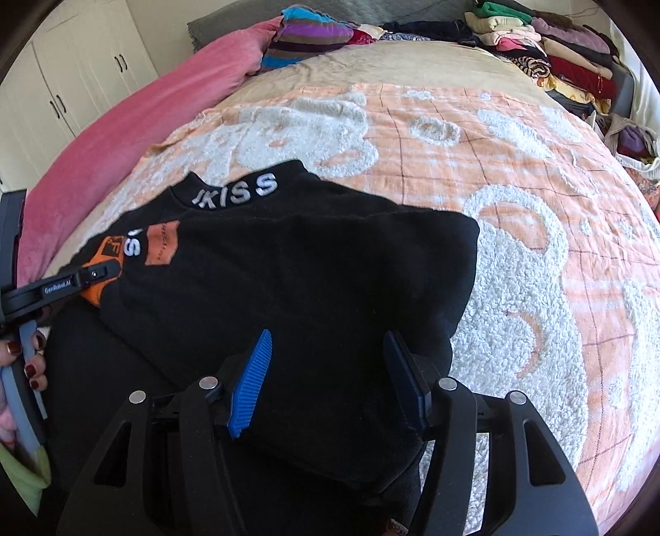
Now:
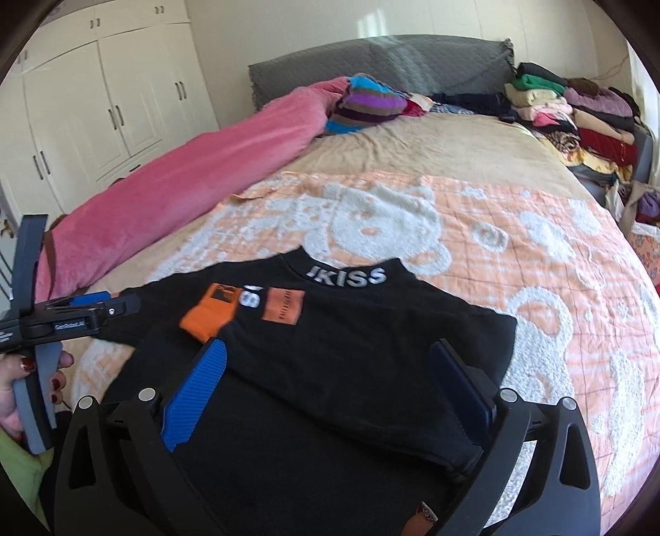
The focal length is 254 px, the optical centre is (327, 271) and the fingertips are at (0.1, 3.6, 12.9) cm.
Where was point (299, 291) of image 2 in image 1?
[174, 222]
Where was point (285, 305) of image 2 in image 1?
[164, 243]
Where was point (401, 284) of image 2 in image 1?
[297, 189]
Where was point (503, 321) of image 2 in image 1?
[452, 222]
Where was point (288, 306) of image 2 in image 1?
[167, 243]
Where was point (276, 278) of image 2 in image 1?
[165, 215]
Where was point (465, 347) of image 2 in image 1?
[385, 269]
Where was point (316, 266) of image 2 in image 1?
[202, 190]
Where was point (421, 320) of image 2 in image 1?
[313, 232]
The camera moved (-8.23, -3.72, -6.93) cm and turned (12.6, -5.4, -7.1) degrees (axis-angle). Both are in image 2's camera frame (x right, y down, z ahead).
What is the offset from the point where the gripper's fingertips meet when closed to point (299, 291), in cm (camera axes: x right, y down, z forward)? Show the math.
Match in image 1: (174, 222)
Lens distortion: too large to triangulate
Estimated depth ≈ 28.6 cm
Right of the camera = (x - centre x) · depth / focal length = (299 - 327) · 28.6 / 254 = -3.2 cm
Down from the camera = (y - centre y) · depth / focal length = (291 - 271) · 28.6 / 254 = 2.3 cm
From the fingertips = (right, down, depth) - fingertips = (-3.2, 2.3, 28.6) - (0.1, 3.6, 12.9) = (-3.3, -1.3, 15.7) cm
Between the fingers? no
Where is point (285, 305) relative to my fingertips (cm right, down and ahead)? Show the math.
Match in image 1: (164, 243)
Lens distortion: too large to triangulate
Estimated depth ≈ 28.2 cm
Right of the camera = (x - centre x) · depth / focal length = (285 - 327) · 28.2 / 254 = -4.7 cm
Down from the camera = (y - centre y) · depth / focal length = (305 - 271) · 28.2 / 254 = 3.8 cm
From the fingertips = (right, down, depth) - fingertips = (-4.7, 3.8, 28.2) - (0.1, 3.6, 12.9) = (-4.8, 0.2, 15.3) cm
Between the fingers? no
